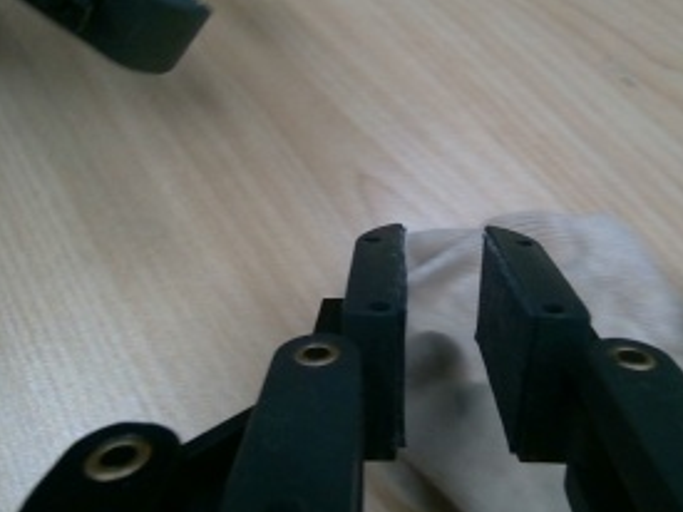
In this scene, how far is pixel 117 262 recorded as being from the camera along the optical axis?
0.477 ft

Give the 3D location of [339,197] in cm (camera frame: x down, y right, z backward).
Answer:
(-1.7, 0.0, -15.7)

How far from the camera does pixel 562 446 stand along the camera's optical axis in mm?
72

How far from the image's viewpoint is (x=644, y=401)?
0.057 m

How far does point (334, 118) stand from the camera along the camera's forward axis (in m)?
0.174

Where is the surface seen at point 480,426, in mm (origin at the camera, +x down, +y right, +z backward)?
(32, 27, -101)

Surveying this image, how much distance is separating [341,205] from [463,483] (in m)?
0.080

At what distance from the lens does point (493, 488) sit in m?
0.101

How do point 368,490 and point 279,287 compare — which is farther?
point 279,287

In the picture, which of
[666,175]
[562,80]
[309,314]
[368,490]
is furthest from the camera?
[562,80]

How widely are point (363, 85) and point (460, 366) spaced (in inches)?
4.31

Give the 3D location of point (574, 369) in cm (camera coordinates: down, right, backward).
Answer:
(1.5, 3.2, -7.0)

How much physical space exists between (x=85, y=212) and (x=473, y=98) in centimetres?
12.4

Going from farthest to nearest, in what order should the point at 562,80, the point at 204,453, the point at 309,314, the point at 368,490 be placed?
the point at 562,80, the point at 309,314, the point at 368,490, the point at 204,453

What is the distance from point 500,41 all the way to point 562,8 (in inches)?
1.45

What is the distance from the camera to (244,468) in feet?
0.173

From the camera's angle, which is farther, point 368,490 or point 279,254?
point 279,254

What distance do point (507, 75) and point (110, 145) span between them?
0.132 metres

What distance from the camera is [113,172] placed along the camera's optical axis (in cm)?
16.2

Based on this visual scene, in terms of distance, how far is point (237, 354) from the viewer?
0.130 m

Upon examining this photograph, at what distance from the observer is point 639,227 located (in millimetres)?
150

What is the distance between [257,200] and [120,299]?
4.4cm

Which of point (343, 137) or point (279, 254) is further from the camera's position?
point (343, 137)
